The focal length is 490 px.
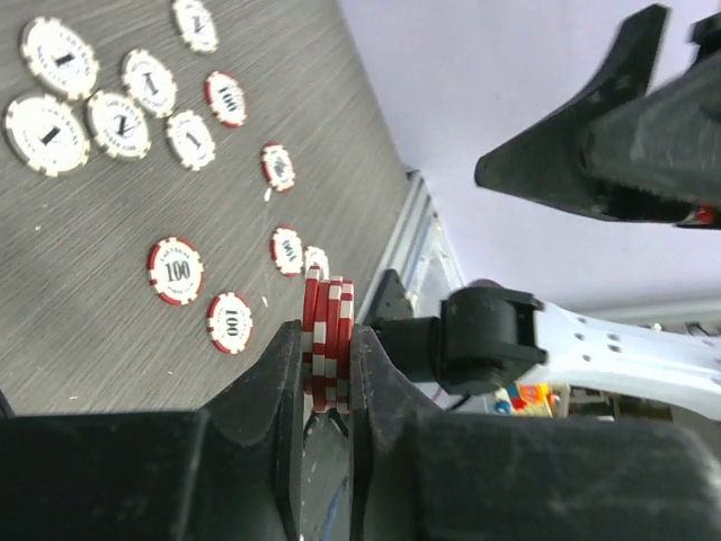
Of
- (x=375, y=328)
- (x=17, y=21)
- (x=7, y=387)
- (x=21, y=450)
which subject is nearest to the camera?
(x=21, y=450)

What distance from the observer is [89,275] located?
23.2 cm

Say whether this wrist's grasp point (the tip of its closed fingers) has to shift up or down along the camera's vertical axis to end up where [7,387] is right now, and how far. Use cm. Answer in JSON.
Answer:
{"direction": "down", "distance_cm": 3.0}

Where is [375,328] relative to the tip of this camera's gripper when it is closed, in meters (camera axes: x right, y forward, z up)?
(0.026, 0.332, -0.038)

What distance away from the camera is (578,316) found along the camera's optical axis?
424 mm

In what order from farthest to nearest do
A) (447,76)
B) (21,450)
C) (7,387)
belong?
(447,76) → (7,387) → (21,450)

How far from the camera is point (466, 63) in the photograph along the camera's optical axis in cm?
57.9

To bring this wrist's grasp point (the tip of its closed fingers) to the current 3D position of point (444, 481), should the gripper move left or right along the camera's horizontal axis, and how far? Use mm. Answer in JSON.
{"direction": "right", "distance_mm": 18}

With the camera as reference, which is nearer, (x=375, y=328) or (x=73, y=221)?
(x=73, y=221)

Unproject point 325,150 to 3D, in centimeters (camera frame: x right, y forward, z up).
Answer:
(-3.5, 46.6, 11.5)

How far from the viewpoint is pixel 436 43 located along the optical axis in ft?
1.882

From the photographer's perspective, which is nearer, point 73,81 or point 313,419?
point 73,81

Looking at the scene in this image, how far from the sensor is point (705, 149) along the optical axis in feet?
0.479

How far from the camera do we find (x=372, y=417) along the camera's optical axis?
0.242ft

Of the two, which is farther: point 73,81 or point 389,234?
point 389,234

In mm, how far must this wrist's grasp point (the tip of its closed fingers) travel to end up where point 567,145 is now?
151

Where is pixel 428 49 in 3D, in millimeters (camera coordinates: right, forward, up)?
(80, 579, 261)

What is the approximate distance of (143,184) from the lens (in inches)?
10.60

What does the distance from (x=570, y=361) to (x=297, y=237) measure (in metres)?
0.241

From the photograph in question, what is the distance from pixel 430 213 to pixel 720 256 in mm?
375

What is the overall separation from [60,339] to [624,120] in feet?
0.777

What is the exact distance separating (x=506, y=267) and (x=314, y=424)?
47.2 cm

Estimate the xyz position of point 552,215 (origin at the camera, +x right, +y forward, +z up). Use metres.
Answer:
(0.262, 0.683, 0.075)

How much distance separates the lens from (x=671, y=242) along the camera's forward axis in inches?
26.03

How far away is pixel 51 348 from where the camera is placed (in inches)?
8.29

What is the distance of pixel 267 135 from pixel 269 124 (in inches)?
0.50

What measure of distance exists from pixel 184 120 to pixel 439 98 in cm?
39.6
